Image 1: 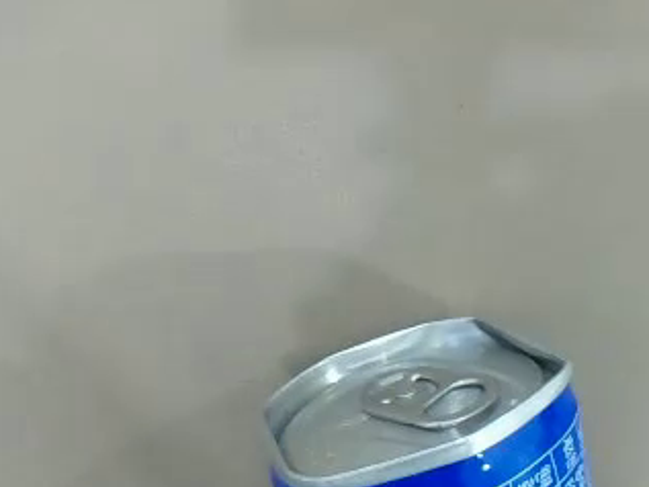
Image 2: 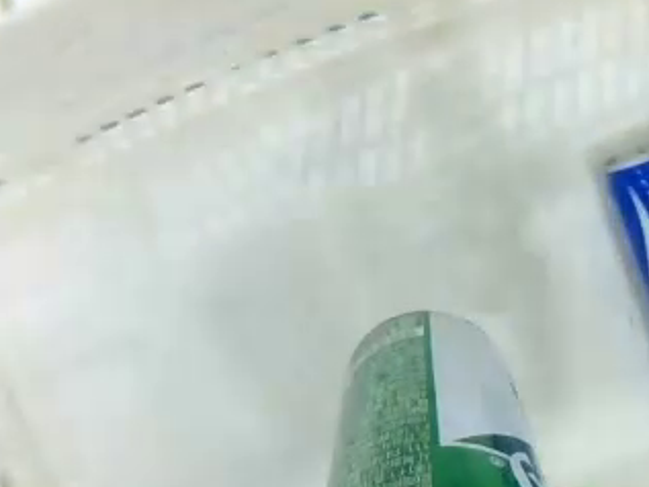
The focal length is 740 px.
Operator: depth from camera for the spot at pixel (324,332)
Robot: About 319 millimeters.
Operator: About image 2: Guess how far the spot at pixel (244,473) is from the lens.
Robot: About 332 millimeters.
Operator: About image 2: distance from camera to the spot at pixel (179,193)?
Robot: About 322 millimeters.
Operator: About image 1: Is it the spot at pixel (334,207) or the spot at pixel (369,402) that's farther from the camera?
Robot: The spot at pixel (334,207).
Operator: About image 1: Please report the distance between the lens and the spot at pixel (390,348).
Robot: About 146 millimeters.
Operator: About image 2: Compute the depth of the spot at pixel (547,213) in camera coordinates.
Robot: About 299 millimeters.
